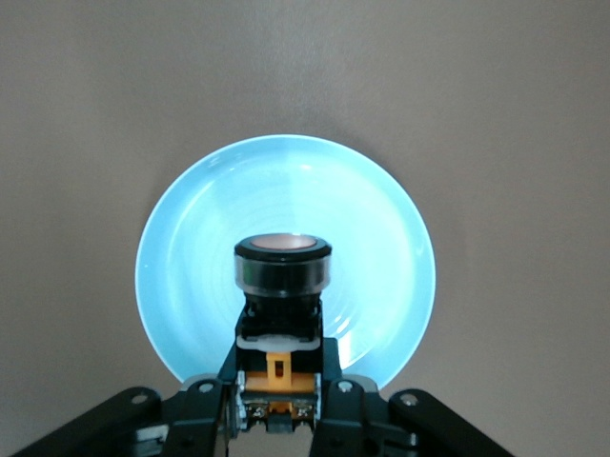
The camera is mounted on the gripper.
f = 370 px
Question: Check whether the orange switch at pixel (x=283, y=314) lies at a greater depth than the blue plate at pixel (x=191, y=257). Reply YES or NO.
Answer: NO

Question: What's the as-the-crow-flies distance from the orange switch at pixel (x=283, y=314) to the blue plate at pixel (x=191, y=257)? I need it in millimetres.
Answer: 133 mm or so.

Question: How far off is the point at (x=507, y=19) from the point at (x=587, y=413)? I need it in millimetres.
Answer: About 289 mm.

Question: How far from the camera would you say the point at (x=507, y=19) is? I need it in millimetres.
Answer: That's 226 mm.

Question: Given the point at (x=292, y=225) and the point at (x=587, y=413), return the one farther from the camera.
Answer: The more distant is the point at (x=587, y=413).

